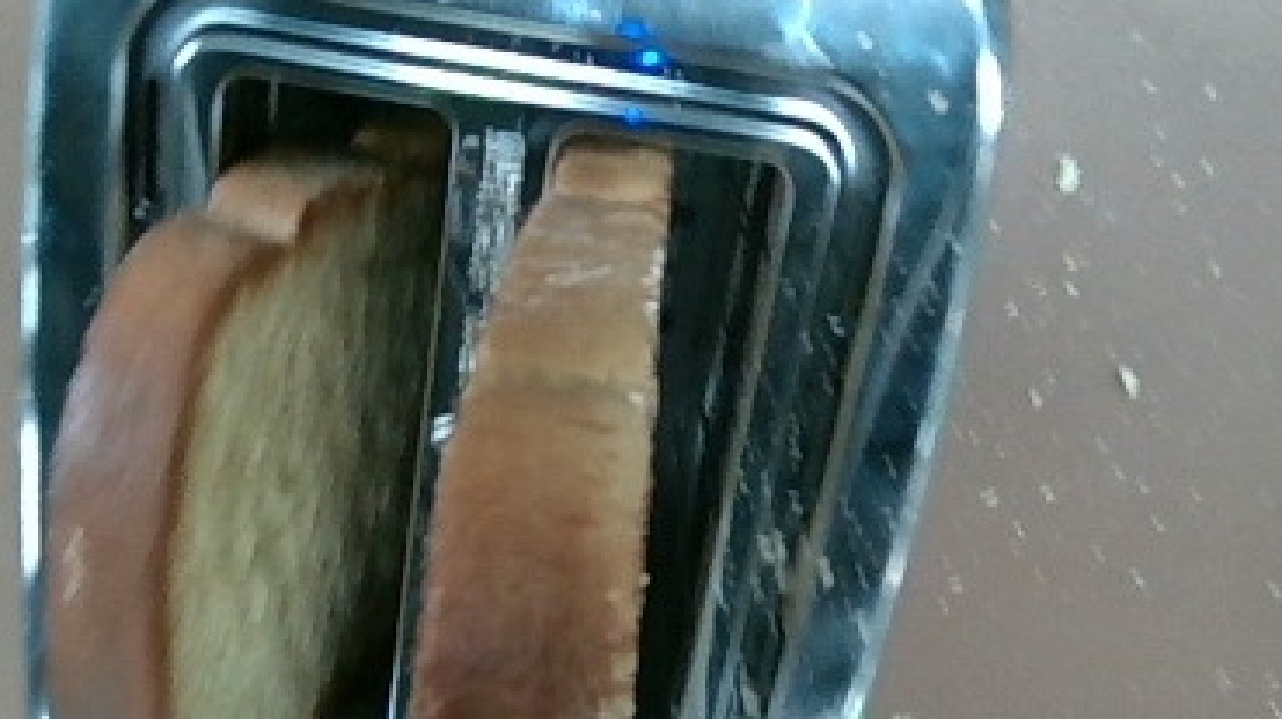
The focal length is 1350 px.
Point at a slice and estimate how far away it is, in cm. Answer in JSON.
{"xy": [529, 630], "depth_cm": 11.4}
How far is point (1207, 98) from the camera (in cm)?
37.2
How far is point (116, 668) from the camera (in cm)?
18.2
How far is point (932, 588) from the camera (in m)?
0.428
